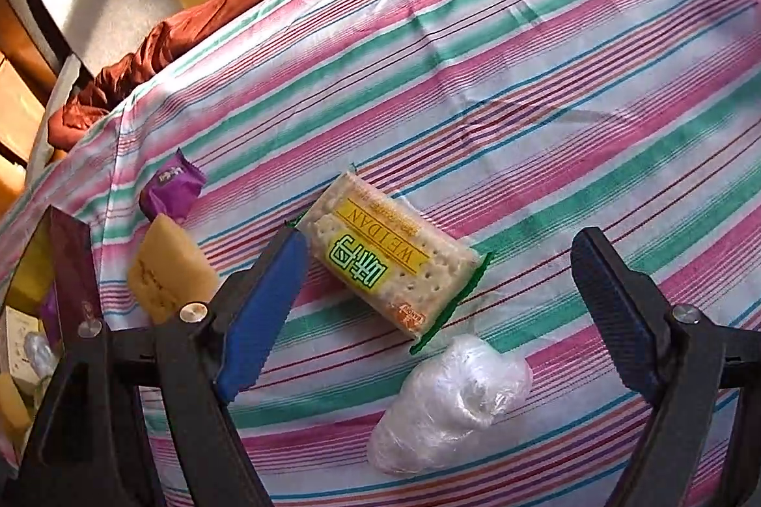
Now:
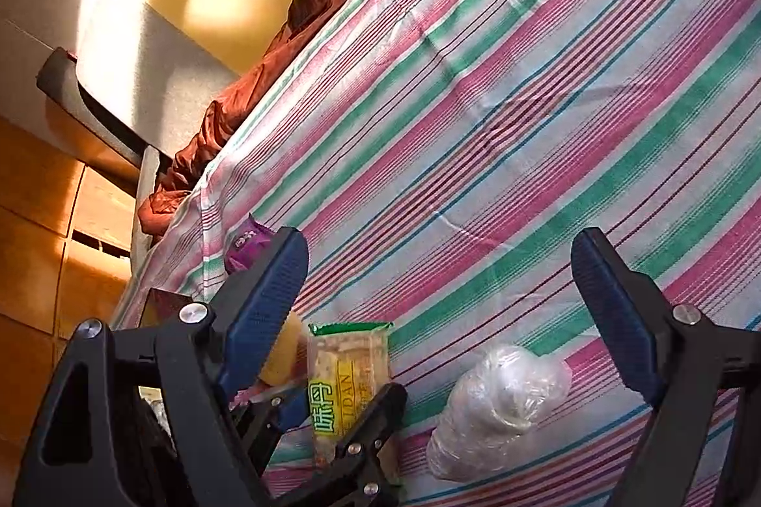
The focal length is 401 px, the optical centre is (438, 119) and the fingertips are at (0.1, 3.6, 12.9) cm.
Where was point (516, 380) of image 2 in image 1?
[489, 373]
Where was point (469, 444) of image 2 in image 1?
[428, 436]
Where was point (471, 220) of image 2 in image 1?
[436, 207]
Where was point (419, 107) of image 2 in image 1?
[395, 83]
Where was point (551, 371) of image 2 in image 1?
[520, 368]
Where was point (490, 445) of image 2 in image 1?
[447, 439]
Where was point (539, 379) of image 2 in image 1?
[512, 374]
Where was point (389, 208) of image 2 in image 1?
[344, 177]
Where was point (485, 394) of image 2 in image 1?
[453, 384]
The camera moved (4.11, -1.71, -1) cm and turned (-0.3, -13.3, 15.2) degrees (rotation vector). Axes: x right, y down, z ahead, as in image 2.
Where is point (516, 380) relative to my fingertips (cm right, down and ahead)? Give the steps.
Match in image 1: (489, 373)
Lens distortion: large, but it has little effect on this depth
With the camera's turn undone = (489, 373) rotated by (0.3, 13.3, -15.2) degrees = (659, 353)
Shift in x = 659 - 516 = 143 px
Pixels from centre = 659 - 438 = 221 px
Depth = (focal length * move right - pixels from centre * move ahead) / shift = (401 * 4.11 - 221 * (-1)) / 143 = (1648.11 - (-221)) / 143 = 1869.11 / 143 = 13.1 cm
Right of the camera ≈ 3.1 cm
Down from the camera ≈ 10.2 cm
Offset = (right, down, depth) - fingertips = (3.1, 10.2, 13.1) - (0.1, 3.6, 12.9) = (3.0, 6.6, 0.2) cm
Would closing now pinch that exact spot? no
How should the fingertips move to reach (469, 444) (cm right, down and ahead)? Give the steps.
Match in image 1: (428, 436)
Lens distortion: too large to triangulate
Depth by eye ≈ 12.4 cm
Right of the camera ≈ 1.3 cm
Down from the camera ≈ 13.3 cm
Offset = (right, down, depth) - fingertips = (1.3, 13.3, 12.4) - (0.1, 3.6, 12.9) = (1.2, 9.7, -0.5) cm
Would closing now pinch that exact spot? no
